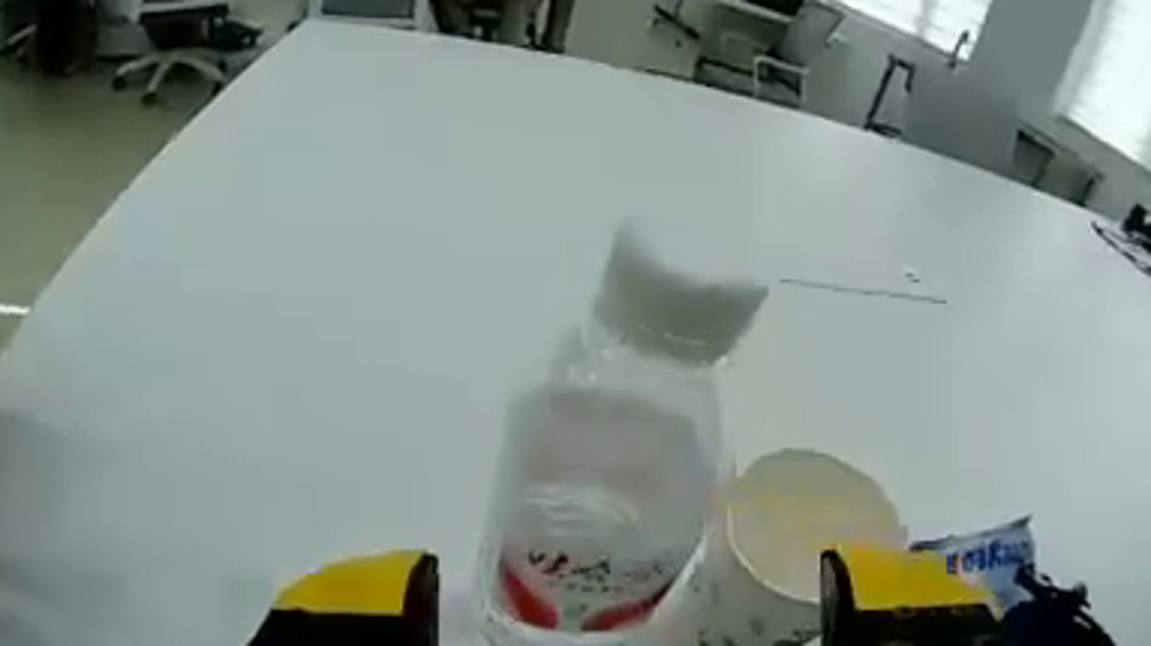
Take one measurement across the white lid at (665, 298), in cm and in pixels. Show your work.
Actual span: about 2.9 cm
Edge pixels: (604, 270), (741, 333)
Apparent span = sqrt((741 - 604)^2 + (333 - 270)^2) = 151 px
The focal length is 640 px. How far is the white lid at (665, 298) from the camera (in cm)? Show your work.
Depth = focal length * actual span / apparent span = 640 * 2.9 / 151 = 12.3 cm
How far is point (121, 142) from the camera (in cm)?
175.1
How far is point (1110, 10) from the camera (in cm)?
215.4
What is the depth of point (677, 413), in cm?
12.9
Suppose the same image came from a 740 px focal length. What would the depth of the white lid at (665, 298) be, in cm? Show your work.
Depth = focal length * actual span / apparent span = 740 * 2.9 / 151 = 14.2 cm
